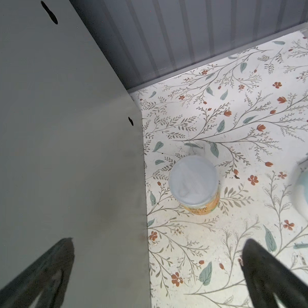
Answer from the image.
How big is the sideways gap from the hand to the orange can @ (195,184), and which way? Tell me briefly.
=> Should be 5.9 centimeters right.
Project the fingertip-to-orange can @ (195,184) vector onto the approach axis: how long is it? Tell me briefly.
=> Around 14.9 centimeters forward.
